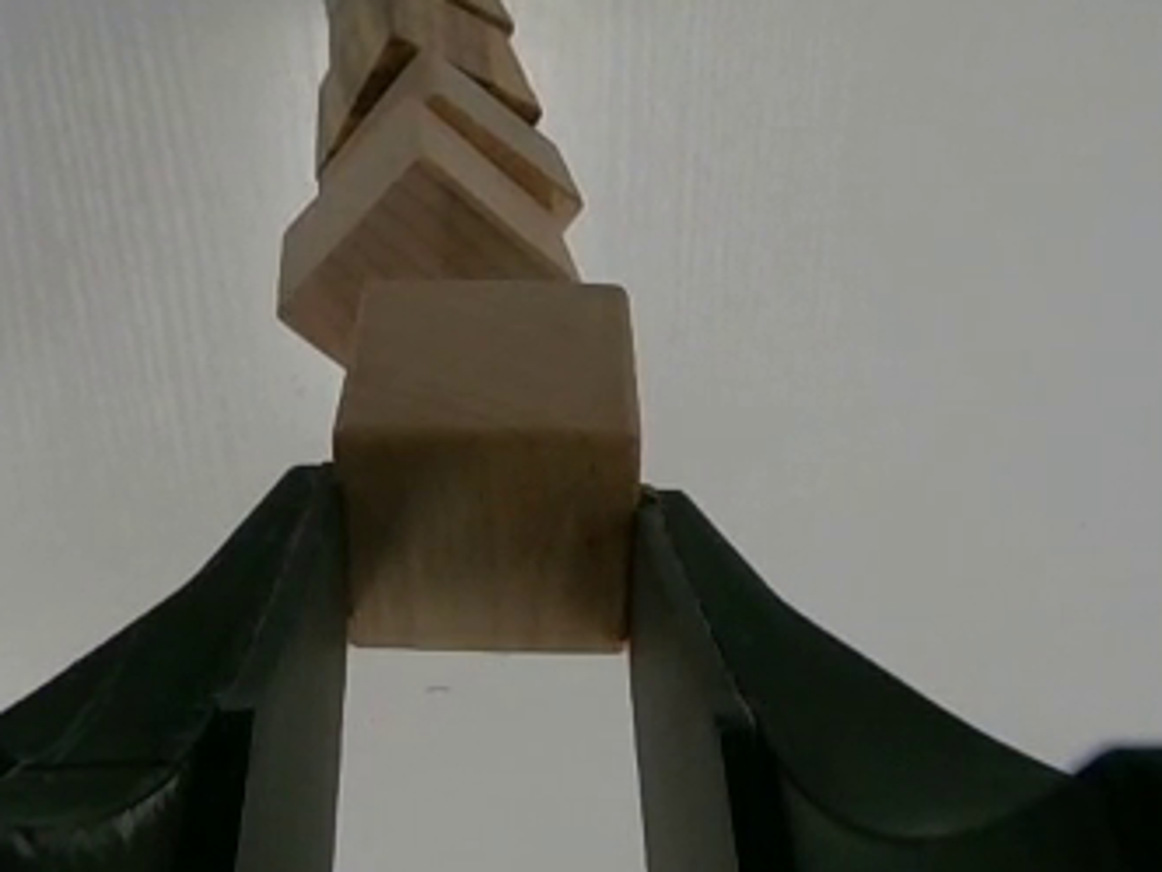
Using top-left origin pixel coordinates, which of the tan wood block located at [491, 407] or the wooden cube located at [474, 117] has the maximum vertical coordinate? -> the tan wood block
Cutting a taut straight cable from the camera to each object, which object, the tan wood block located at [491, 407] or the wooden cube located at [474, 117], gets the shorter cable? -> the tan wood block
